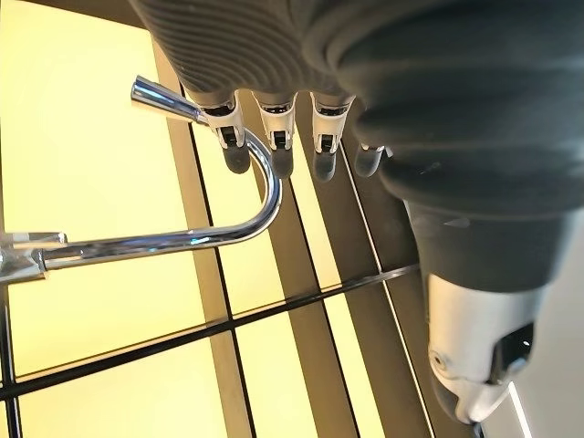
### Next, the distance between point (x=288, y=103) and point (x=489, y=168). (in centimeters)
Approximately 11.4 centimeters

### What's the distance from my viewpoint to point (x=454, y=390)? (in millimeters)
Approximately 86 millimeters

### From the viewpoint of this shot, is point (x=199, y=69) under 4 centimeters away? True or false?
False

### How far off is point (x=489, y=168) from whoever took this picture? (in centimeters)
Approximately 5.2 centimeters

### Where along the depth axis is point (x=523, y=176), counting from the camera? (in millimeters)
Approximately 51 millimeters

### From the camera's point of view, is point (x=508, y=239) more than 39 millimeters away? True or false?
True

